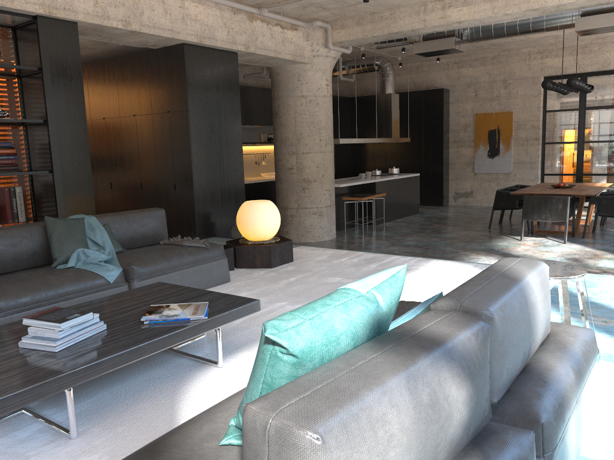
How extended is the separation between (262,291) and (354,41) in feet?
18.3

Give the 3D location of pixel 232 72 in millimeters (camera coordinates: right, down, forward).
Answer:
(-1056, -2234, 7518)

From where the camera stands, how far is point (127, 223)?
4.57 metres

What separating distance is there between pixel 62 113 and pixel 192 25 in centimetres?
213

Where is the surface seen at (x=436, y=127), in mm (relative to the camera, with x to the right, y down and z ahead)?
(3337, -2640, 13731)

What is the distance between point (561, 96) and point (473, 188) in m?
2.97

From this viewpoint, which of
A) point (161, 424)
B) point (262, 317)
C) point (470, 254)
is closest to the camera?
point (161, 424)

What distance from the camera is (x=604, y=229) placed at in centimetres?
963

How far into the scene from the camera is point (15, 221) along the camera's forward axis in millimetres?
5413

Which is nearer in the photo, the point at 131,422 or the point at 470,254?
the point at 131,422

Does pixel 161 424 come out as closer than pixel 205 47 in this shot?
Yes

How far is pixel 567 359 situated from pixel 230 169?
6.15m

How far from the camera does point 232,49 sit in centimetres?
735

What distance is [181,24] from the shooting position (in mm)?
6575

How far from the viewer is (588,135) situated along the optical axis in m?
12.3

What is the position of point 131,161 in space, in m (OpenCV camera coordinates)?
(-2.57, -1.00, 7.76)

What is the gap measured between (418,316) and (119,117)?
283 inches

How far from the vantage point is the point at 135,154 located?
7.68m

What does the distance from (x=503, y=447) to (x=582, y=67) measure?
1269 cm

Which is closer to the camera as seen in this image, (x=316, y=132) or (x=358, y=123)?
(x=316, y=132)

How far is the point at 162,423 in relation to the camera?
2319 millimetres

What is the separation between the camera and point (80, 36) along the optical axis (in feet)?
20.5

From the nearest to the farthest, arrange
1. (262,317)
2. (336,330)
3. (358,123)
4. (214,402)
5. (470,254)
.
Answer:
(336,330)
(214,402)
(262,317)
(470,254)
(358,123)
